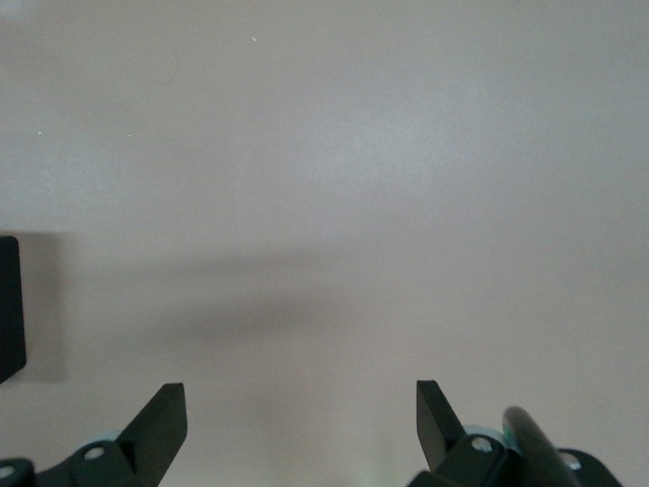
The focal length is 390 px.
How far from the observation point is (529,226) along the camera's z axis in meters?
0.611

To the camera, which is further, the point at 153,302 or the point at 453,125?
the point at 153,302

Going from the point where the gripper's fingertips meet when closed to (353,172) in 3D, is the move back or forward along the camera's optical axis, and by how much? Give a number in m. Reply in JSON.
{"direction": "forward", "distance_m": 0.439}

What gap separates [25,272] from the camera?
0.630m

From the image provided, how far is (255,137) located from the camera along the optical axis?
59.8cm

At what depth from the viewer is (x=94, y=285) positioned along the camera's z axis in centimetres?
63.4

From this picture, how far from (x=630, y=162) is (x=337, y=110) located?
0.455 meters

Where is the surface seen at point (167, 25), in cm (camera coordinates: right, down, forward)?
(-23.6, -32.5, 57.6)

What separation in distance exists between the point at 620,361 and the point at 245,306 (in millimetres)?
621

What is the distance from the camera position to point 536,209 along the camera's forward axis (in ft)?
1.992

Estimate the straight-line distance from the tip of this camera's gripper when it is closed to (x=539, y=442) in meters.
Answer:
0.110

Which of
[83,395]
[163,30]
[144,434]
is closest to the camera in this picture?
[144,434]

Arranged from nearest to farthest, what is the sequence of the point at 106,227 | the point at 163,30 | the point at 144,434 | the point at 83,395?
the point at 144,434 < the point at 163,30 < the point at 106,227 < the point at 83,395

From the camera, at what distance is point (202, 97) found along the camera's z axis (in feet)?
1.936

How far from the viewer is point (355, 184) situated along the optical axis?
60.6 cm

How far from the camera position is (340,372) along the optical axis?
2.131 feet

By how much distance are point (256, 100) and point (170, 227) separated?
0.780 feet

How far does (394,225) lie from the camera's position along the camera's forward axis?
2.014 ft

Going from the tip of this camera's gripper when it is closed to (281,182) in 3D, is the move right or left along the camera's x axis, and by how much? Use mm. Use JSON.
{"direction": "left", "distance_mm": 60}

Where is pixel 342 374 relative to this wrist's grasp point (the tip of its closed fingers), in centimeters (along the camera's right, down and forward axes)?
(3.6, 15.5, 48.6)

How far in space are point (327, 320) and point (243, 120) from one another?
0.338m

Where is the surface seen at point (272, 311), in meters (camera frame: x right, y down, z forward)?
(-0.089, 0.108, 0.636)

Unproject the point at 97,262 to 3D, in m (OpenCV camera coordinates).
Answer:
(-0.370, 0.028, 0.628)

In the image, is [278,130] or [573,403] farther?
[573,403]

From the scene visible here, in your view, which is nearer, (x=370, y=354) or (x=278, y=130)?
(x=278, y=130)

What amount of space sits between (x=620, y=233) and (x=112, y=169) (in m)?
0.801

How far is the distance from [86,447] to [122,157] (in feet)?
1.934
